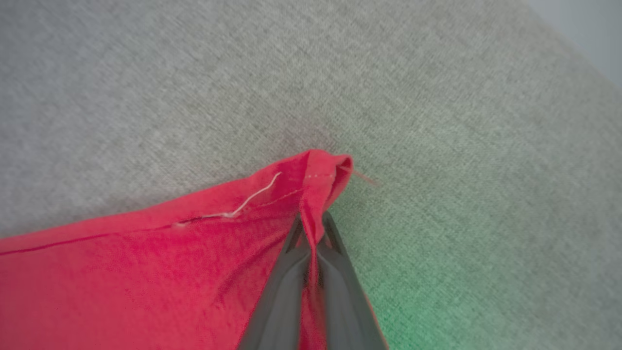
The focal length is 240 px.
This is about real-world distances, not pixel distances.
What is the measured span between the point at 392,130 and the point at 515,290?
9.0 centimetres

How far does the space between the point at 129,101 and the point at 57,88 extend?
0.035 m

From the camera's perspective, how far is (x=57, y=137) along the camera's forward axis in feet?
0.339

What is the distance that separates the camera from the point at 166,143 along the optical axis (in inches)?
4.13

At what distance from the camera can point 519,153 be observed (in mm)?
115

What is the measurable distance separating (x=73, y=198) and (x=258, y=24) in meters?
0.113

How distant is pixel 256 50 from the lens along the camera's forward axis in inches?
4.29

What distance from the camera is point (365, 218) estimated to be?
107 mm

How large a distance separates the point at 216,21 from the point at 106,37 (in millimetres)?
49

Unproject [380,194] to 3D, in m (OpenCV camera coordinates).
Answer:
(0.031, 0.009, 0.107)

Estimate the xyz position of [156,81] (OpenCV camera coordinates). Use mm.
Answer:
(-67, -40, 105)

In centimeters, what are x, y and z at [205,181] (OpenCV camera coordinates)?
(-4.6, 0.3, 10.6)

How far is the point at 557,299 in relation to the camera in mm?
108

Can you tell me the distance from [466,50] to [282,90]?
0.092 meters

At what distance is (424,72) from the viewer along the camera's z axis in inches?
4.60

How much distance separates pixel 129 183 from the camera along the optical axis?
10.5cm

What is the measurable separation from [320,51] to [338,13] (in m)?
0.024

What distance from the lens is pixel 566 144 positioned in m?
0.116
